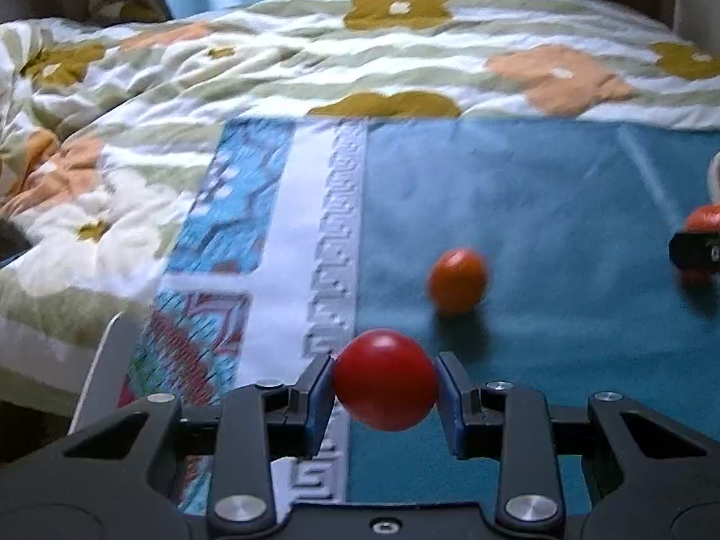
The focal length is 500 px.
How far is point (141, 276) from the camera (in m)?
0.55
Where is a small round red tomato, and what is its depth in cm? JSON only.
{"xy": [385, 382], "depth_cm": 13.3}
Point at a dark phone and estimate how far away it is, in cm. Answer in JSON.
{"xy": [2, 241], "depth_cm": 61.4}
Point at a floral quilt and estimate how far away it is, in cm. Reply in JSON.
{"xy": [83, 134], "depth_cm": 82.4}
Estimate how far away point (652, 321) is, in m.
0.27
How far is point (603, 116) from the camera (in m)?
0.78
